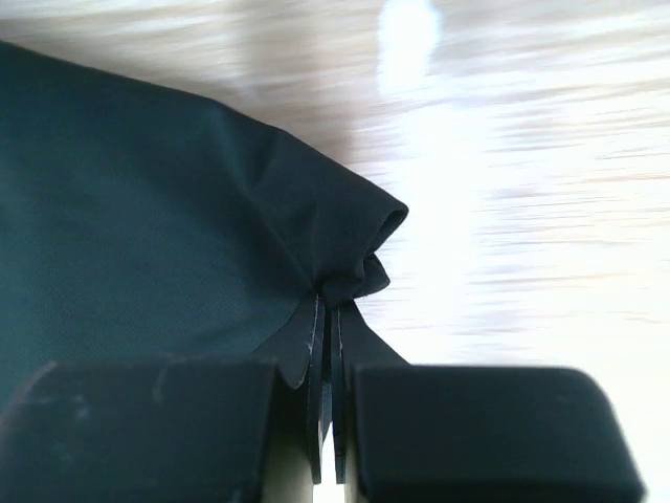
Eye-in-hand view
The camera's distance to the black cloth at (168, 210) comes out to sixteen centimetres.
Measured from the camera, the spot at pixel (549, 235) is seventeen centimetres away.
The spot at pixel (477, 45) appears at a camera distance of fourteen centimetres.
